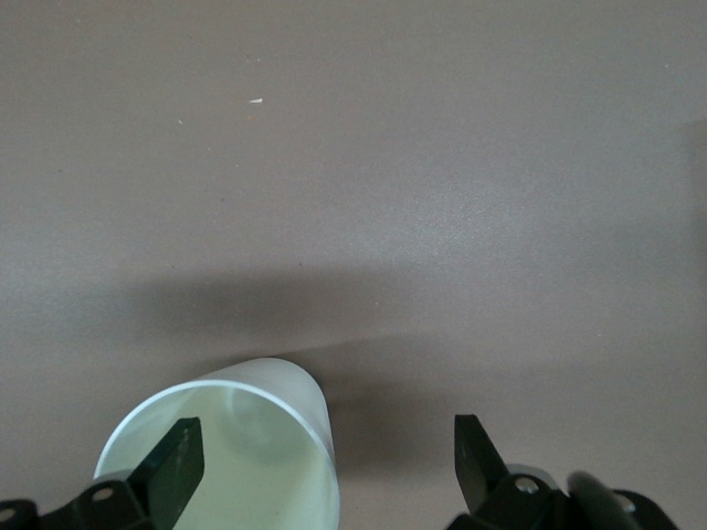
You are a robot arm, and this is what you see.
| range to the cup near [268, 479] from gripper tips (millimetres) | 66 |
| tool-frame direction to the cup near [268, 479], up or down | down |
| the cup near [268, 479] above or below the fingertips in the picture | below |
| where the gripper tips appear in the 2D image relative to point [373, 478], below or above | above |
